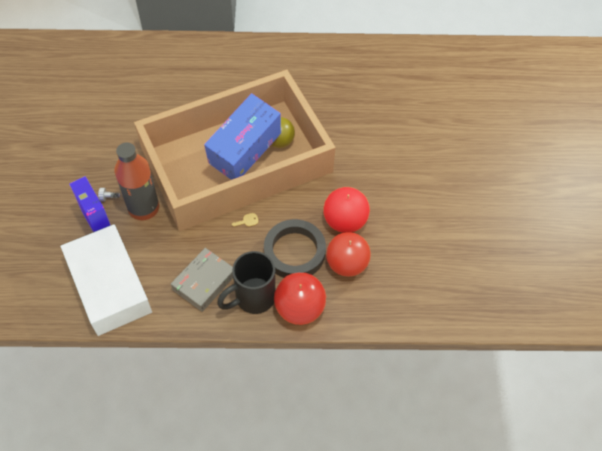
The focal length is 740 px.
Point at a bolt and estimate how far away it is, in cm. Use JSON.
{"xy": [107, 195], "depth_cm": 129.9}
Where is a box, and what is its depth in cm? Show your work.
Position in the image: (203, 279)
Edges: (185, 299), (221, 259)
Size in pixels = √((221 − 185)² + (299 − 259)²) = 54 px
Actual size ≈ 8.9 cm
Distance = focal length × actual size ÷ size in pixels = 740 × 8.9 ÷ 54 = 122.0 cm
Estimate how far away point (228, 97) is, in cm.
134.8
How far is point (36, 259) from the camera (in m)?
1.248
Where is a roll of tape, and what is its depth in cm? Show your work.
Position in the image: (300, 229)
Edges: (264, 248), (325, 248)
Size in pixels = 325 − 264 = 61 px
Actual size ≈ 10.3 cm
Distance = focal length × actual size ÷ size in pixels = 740 × 10.3 ÷ 61 = 125.0 cm
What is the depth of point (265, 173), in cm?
125.6
